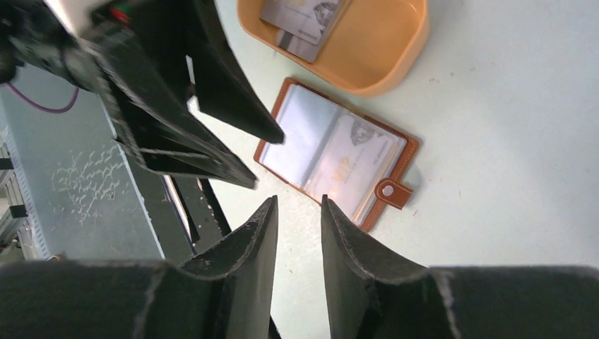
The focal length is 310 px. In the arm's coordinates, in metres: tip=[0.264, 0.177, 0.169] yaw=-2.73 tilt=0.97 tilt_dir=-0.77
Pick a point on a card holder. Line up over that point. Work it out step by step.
Card holder: at (392, 192)
Going straight down, the gripper lands at: (377, 184)
Error right in the picture ≈ 0.016 m
Error up in the picture ≈ -0.005 m
Picture right, in the arm's axes = (cos(yaw), sin(yaw)) = (cos(-2.73), sin(-2.73)) = (-0.916, -0.400)
Picture up, in the arm's axes = (-sin(yaw), cos(yaw)) = (0.400, -0.916)
Move = error right × picture right + error up × picture up = 0.016 × (-0.916, -0.400) + (-0.005) × (0.400, -0.916) = (-0.017, -0.002) m
Target = tip + move = (0.264, 0.177) + (-0.017, -0.002) = (0.247, 0.175) m
Length of the move = √((-0.017)² + (-0.002)²) = 0.017 m
Lined up to begin with (within 0.02 m)? 0.017 < 0.02, so yes
